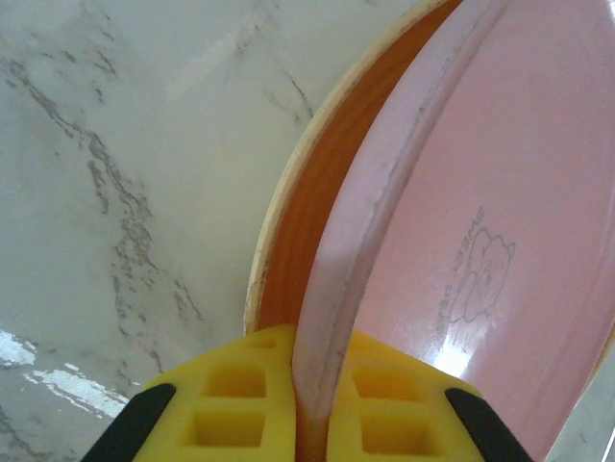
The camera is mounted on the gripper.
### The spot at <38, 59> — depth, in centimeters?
~8 centimeters

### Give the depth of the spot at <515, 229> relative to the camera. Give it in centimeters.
~14 centimeters

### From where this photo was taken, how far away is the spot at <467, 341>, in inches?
~6 inches

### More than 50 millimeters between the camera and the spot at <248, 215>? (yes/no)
yes

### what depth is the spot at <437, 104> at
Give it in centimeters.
~6 centimeters

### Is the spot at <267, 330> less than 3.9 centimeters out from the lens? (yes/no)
no

